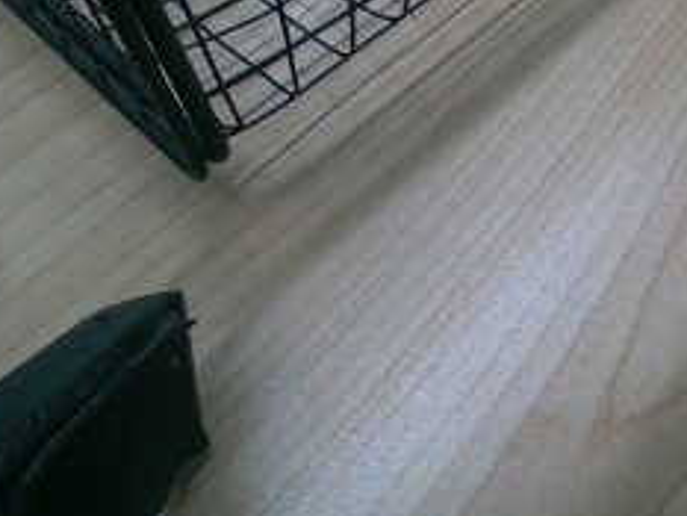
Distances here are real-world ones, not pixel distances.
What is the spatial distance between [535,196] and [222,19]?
0.248 feet

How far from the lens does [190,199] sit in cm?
12.1

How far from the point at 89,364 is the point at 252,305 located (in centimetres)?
4.1

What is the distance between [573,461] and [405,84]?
0.255 ft

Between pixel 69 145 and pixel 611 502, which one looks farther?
pixel 69 145

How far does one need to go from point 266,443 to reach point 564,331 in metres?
0.05

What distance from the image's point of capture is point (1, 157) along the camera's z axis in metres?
0.13

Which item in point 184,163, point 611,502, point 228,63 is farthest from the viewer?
point 228,63

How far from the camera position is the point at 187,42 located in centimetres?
13.6

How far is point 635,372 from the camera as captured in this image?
0.306ft

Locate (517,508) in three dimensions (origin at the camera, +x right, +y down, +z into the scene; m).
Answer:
(0.025, 0.035, 0.087)

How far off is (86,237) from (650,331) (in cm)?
9.7

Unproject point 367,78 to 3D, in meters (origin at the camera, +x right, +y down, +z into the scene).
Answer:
(0.005, -0.036, 0.129)

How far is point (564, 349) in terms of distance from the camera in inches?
3.82

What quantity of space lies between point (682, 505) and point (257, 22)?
0.393 ft

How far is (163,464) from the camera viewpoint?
7.9 centimetres

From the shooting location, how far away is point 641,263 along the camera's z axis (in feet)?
0.33

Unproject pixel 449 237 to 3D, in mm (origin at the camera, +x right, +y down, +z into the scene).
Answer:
(19, -4, 109)

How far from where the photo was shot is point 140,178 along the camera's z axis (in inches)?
4.90

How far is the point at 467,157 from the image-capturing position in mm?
117

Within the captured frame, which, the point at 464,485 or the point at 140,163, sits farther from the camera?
the point at 140,163

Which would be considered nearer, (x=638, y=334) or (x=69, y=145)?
(x=638, y=334)

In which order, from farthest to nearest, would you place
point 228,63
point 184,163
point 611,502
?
point 228,63, point 184,163, point 611,502
